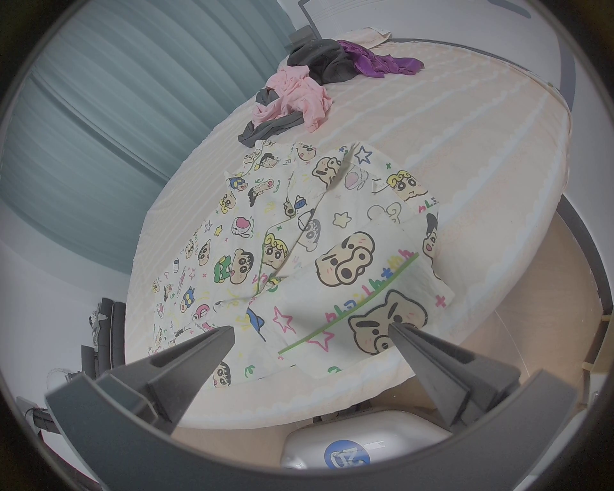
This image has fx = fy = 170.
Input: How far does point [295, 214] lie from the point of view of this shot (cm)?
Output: 22.2 cm.
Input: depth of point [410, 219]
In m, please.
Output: 0.141 m.
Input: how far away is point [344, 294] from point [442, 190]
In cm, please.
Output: 15.8 cm.
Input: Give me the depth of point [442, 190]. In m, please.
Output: 0.145 m.
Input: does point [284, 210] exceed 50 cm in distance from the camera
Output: No.
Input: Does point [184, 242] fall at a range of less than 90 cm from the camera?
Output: Yes.
